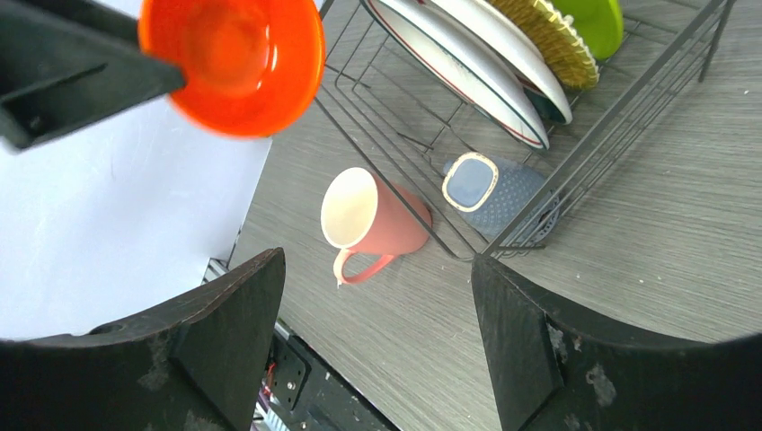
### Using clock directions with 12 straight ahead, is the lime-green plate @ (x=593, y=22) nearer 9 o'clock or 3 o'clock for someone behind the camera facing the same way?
3 o'clock

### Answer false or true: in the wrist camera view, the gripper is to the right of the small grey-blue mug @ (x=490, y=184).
False

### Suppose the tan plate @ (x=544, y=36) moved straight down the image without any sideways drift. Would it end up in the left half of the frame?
No

